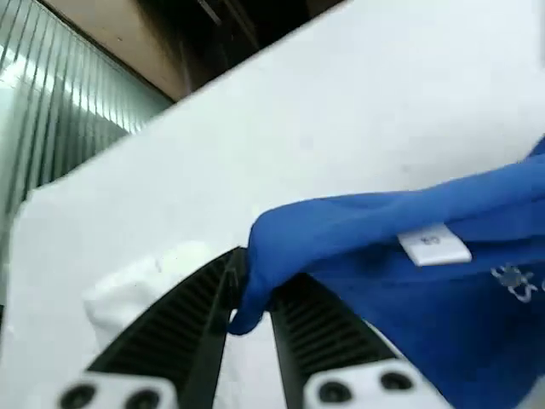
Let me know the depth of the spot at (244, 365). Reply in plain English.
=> About 33.9cm from the camera.
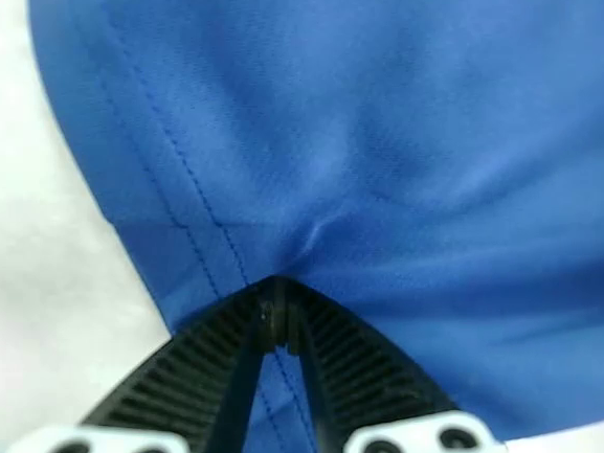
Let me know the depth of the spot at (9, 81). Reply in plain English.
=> About 9.9cm from the camera.
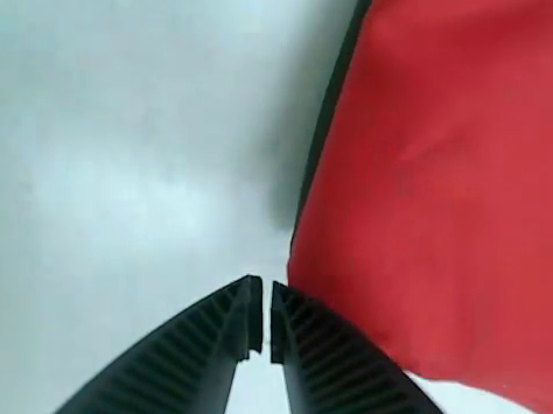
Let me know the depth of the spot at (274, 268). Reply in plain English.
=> About 15.6cm from the camera.
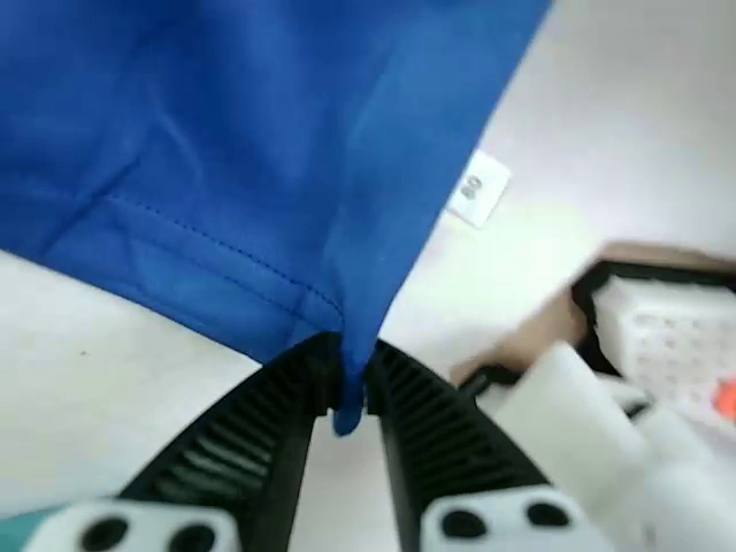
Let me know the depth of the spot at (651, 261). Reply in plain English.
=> About 17.7cm from the camera.
